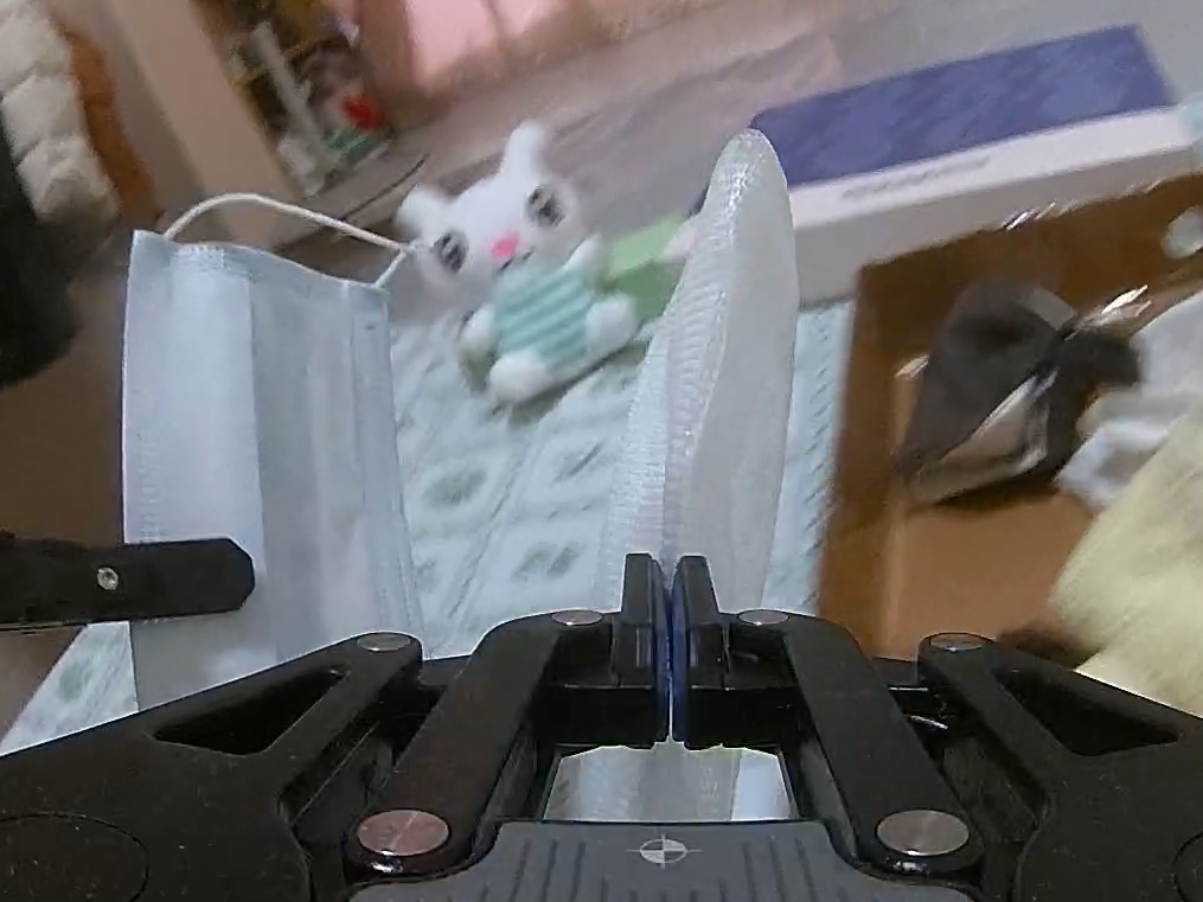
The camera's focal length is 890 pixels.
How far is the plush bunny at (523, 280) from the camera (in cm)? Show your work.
True size ≈ 15.6 cm
Endpoints: (472, 185), (575, 377)
Size in the image = sqrt((575 - 472)^2 + (377 - 185)^2) = 218 px
Distance from the camera = focal length * true size / size in the image = 890 * 15.6 / 218 = 63.7 cm
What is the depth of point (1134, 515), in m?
0.248
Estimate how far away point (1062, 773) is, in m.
0.065
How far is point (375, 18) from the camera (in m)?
2.136
